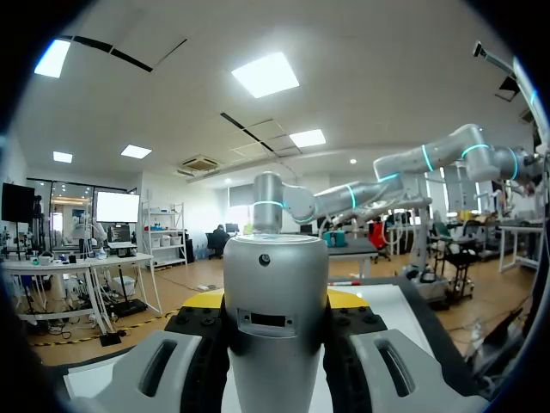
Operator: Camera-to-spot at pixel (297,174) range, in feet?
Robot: 16.9
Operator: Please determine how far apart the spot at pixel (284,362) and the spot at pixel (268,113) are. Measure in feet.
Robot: 9.3
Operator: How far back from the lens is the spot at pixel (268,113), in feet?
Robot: 7.9
